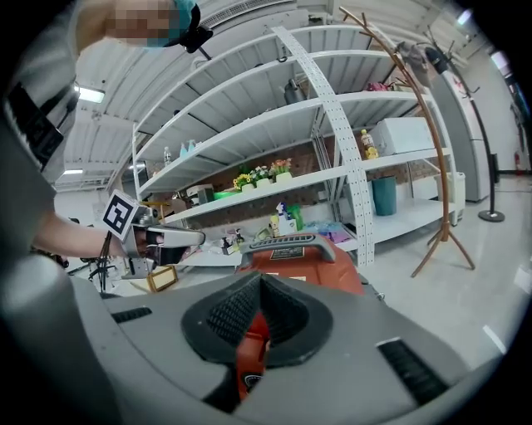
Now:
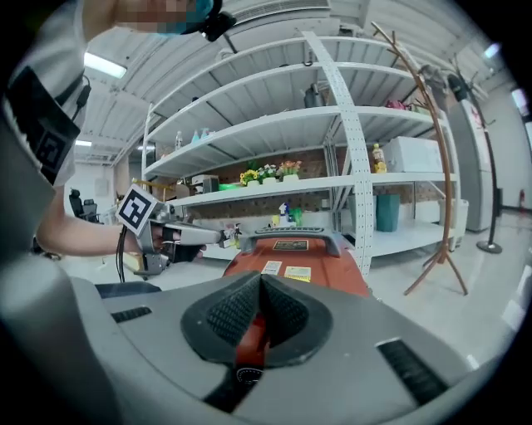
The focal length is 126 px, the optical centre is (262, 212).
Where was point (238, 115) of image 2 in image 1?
[222, 122]
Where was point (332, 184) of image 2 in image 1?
[325, 178]
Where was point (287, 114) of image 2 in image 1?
[269, 113]
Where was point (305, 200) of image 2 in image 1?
[301, 195]
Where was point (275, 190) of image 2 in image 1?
[270, 191]
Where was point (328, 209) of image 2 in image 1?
[326, 201]
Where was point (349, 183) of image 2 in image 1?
[342, 174]
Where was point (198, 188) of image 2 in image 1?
[194, 200]
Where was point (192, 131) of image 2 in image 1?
[179, 145]
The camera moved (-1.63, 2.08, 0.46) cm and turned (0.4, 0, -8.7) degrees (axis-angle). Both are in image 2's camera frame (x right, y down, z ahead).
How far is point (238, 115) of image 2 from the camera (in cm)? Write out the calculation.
In image 1: (222, 122)
Lens distortion: too large to triangulate
Depth by eye ≈ 111.6 cm
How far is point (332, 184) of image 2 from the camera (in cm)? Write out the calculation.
In image 1: (325, 178)
Lens distortion: too large to triangulate
Depth by eye ≈ 61.0 cm
